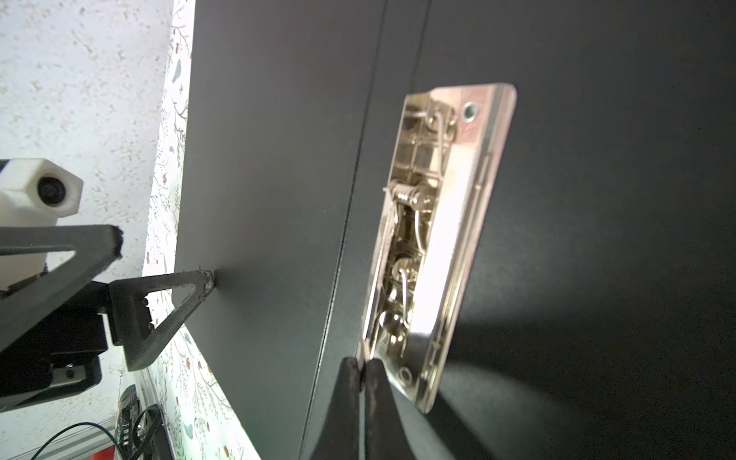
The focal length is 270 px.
Give me the depth of the point at <84, 127>. (in centimetres)
33.5 centimetres or so.

Which of the point at <540, 182> and the point at <69, 197> is at the greater distance from the camera?
That would be the point at <69, 197>.

How much further from the lens than the point at <595, 378> is the point at <428, 71> (centimetres)?
Just about 2.3 centimetres.

Please report the distance between the lens and the point at <480, 260>. (in centimetres)
I'd say 8.1 centimetres.

Find the depth of the point at <619, 332>. (in centimetres)
6.2 centimetres or so.

